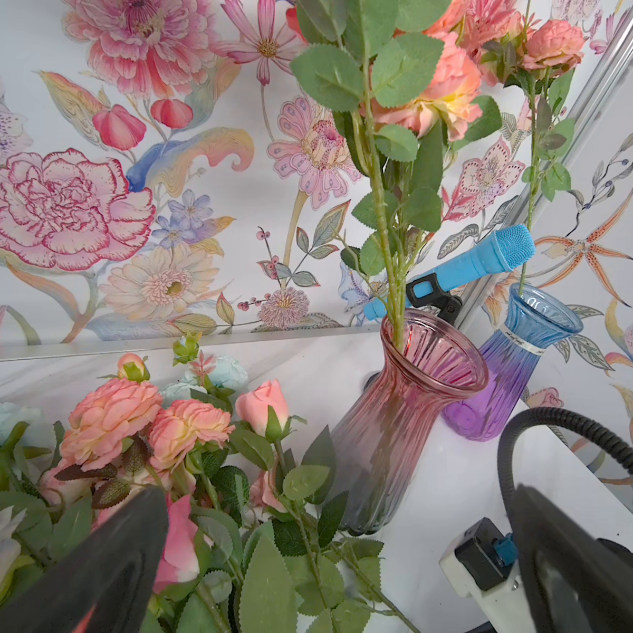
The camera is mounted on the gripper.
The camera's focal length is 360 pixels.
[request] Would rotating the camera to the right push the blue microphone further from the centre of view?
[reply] No.
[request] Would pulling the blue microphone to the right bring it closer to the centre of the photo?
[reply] No.
